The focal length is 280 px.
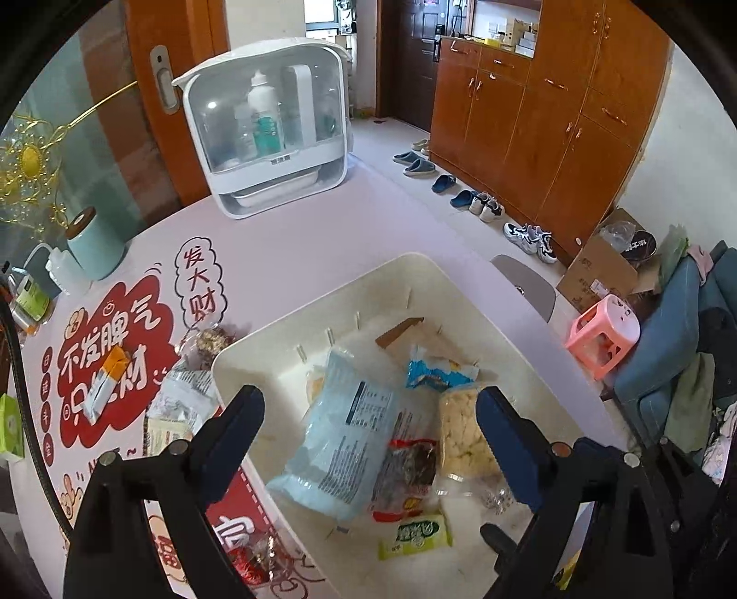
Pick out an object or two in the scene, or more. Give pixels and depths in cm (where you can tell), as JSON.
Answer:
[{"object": "pink stool", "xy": [604, 332]}, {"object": "white clear-fronted cabinet", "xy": [267, 129]}, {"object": "green sachet", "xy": [415, 535], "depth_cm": 19.9}, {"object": "cream bin", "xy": [415, 272], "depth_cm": 30.6}, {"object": "orange-white pack", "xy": [106, 383]}, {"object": "blue wrapped bar", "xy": [438, 371], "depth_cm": 26.7}]

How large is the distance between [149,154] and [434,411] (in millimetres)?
683

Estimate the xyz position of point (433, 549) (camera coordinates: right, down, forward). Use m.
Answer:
(0.063, 0.222, 0.190)

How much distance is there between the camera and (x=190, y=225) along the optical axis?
18.25 inches

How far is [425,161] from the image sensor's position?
187.5 centimetres

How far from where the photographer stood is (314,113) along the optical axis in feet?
1.19

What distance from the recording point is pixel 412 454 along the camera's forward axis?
0.21 meters

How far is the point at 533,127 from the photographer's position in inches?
43.55

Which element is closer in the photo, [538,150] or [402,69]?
[538,150]

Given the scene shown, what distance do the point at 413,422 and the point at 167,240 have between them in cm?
53.6

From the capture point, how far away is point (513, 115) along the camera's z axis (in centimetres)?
116.2

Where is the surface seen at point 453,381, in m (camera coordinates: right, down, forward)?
(0.084, 0.067, 0.262)

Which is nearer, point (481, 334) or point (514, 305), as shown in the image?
point (481, 334)

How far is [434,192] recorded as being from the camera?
5.676 ft

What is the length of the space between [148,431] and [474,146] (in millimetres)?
2049

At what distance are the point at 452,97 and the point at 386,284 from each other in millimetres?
1882

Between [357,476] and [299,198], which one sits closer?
[357,476]

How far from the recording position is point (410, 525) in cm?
20.6
